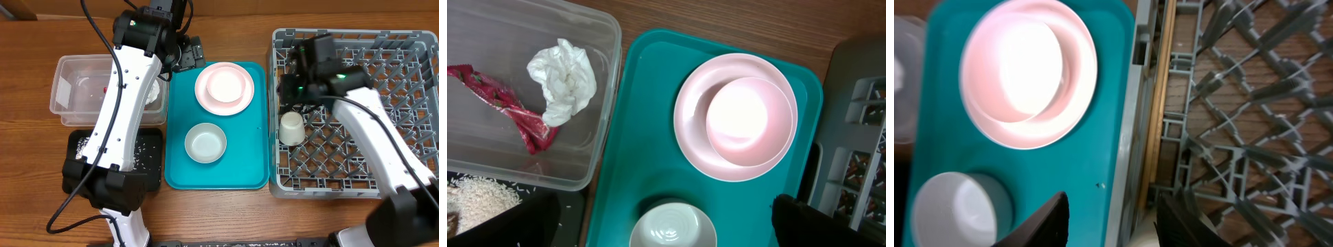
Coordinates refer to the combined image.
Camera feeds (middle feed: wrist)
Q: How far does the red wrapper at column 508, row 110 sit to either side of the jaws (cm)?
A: Something like 19.6 centimeters to the left.
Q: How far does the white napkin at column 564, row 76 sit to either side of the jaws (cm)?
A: Something like 12.4 centimeters to the left.
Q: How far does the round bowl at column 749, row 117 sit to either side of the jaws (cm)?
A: Something like 12.6 centimeters to the right.
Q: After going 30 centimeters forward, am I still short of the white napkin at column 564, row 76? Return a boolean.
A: False
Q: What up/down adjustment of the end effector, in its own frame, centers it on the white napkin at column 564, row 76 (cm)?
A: About 0.6 centimeters up.
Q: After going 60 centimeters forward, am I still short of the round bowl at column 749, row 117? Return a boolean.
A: False
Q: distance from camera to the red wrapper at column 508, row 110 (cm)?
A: Its depth is about 27.4 centimeters.
